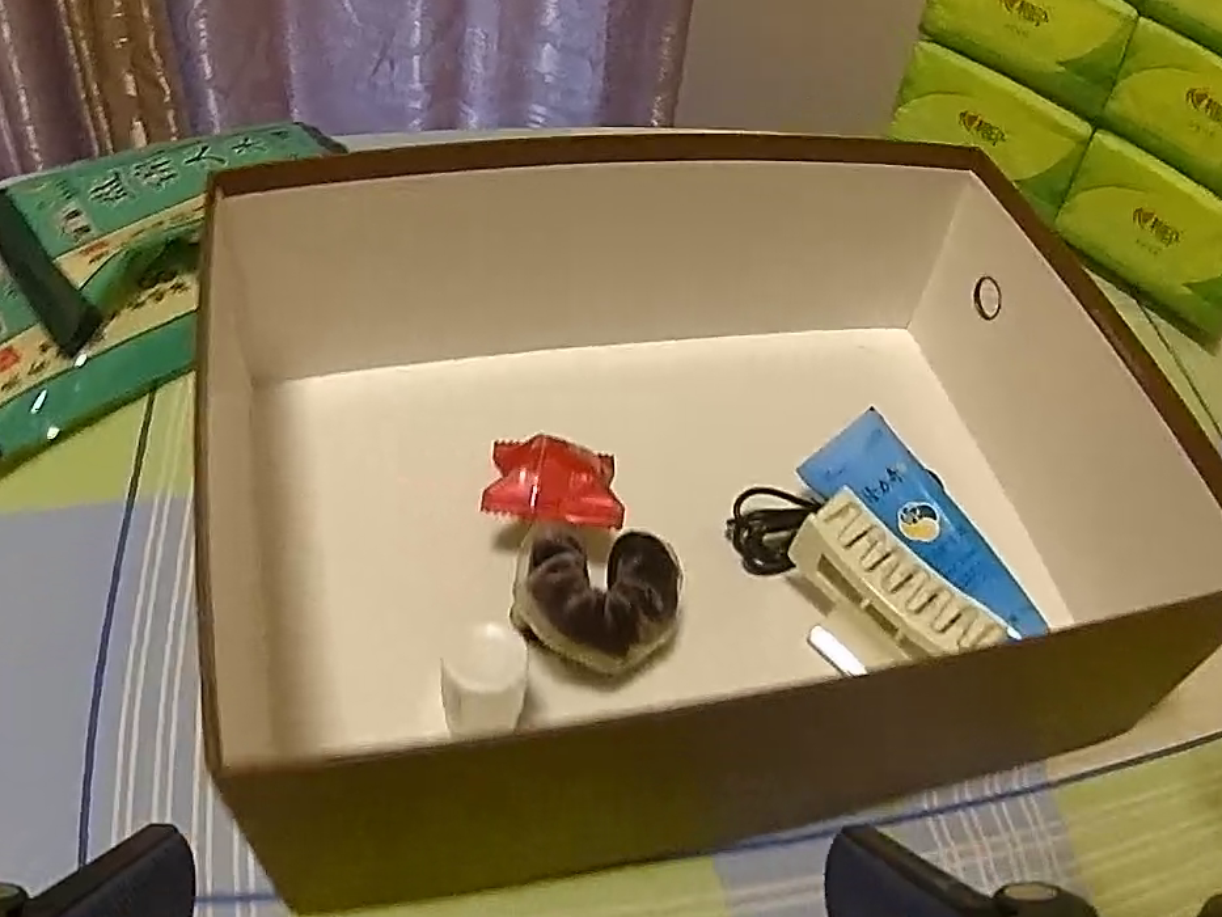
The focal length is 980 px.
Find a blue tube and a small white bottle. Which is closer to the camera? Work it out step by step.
Blue tube: pixel (935, 531), depth ≈ 36.7 cm
Small white bottle: pixel (483, 675), depth ≈ 30.6 cm
Comparison: 30.6 < 36.7
Closer: small white bottle
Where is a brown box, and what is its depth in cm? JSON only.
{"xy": [660, 799], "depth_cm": 26.8}
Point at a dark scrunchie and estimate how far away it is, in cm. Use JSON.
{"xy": [596, 603], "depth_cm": 32.8}
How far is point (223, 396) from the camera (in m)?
0.321
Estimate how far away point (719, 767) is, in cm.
25.5
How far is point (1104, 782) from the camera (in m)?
0.344
